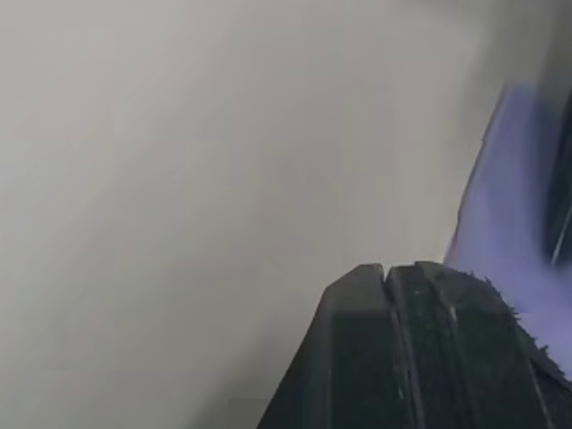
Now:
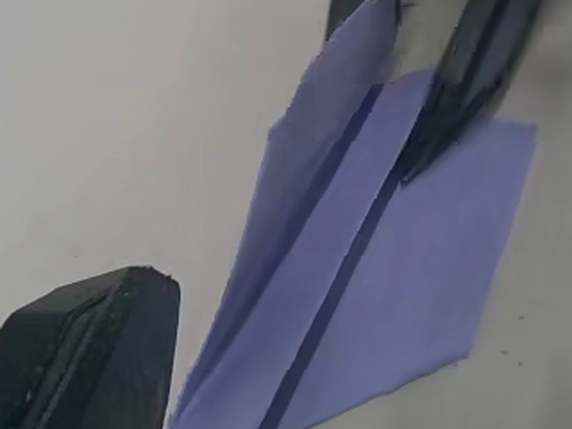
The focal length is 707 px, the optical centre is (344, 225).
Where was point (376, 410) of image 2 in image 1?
out of view
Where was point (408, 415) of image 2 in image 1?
out of view
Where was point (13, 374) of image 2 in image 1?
on the gripper
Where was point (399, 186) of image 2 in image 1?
moved
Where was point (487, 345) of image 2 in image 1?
out of view
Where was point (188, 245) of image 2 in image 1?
[270, 267]
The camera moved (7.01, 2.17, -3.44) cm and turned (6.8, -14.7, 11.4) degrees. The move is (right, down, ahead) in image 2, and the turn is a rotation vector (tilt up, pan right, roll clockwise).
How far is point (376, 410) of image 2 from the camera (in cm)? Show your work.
Match in image 1: out of view, so can't triangulate
Depth ≈ 15.9 cm
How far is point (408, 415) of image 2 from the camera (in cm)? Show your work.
Match in image 1: out of view, so can't triangulate
Depth ≈ 15.8 cm
